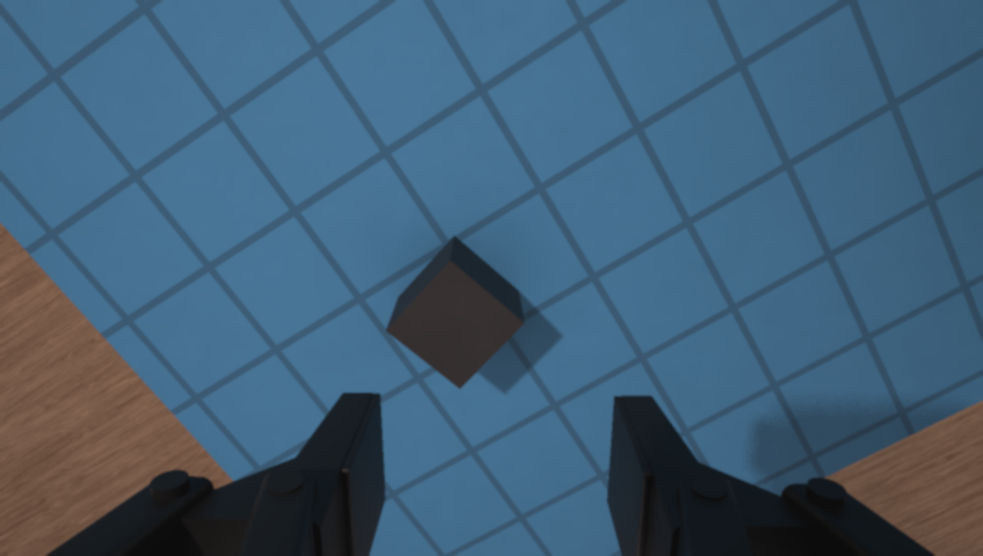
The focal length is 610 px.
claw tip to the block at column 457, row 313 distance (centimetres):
13.9
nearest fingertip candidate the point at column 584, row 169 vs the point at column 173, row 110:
point at column 584, row 169
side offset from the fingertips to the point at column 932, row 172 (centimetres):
right 19.6
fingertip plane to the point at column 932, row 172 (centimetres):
18.2
